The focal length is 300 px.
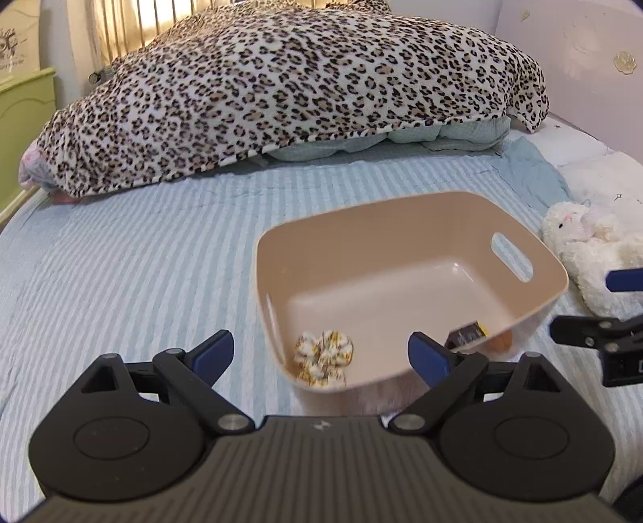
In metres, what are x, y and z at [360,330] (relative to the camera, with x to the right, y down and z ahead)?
(0.044, 0.079, 0.350)

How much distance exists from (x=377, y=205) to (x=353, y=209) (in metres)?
0.03

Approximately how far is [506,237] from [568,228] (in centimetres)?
17.4

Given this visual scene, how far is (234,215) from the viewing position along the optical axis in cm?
52.7

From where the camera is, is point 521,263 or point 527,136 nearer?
point 521,263

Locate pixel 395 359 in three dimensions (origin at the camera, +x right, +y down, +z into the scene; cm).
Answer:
(8.0, 10.7, 31.7)

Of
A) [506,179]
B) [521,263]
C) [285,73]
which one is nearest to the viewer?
[521,263]

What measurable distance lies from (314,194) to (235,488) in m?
0.56

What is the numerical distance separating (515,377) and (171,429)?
0.307ft

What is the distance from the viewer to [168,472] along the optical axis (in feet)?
0.13

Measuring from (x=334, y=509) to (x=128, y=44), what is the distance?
2145mm

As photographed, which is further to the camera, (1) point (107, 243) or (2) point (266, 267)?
(1) point (107, 243)

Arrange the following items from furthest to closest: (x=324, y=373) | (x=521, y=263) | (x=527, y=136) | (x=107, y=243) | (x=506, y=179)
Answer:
(x=527, y=136) > (x=506, y=179) > (x=107, y=243) > (x=521, y=263) > (x=324, y=373)

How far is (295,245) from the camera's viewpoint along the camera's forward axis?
1.123ft

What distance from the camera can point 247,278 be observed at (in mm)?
409

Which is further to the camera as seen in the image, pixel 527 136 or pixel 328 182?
pixel 527 136

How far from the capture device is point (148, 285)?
0.40 meters

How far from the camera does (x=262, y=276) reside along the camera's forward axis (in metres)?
0.28

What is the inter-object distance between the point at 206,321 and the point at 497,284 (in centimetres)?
38.1

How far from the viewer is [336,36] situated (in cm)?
52.6

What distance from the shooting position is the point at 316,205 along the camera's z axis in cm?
54.4

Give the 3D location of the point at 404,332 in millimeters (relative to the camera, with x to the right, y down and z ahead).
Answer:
(97, 81, 343)

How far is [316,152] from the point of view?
0.66m
